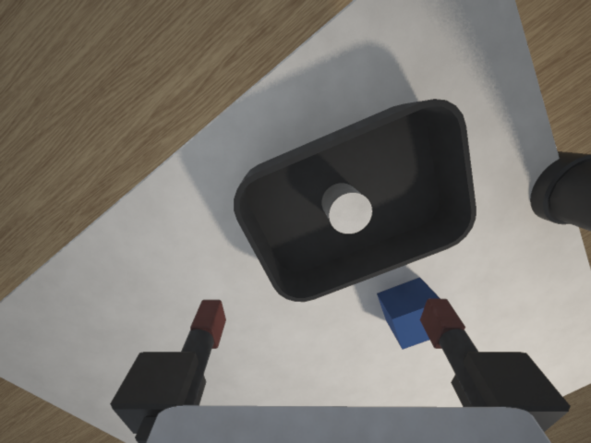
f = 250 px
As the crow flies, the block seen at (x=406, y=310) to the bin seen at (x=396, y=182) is 6.5 inches.
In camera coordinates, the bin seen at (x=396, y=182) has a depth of 11.8 inches.
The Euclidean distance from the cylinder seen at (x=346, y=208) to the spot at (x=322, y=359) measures 11.2 inches.
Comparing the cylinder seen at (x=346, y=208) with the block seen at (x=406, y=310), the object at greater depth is the block.
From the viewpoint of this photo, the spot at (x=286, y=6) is 35.4 inches away.
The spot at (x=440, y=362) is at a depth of 16.9 inches.
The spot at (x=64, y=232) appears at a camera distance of 45.0 inches.
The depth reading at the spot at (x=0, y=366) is 14.3 inches.
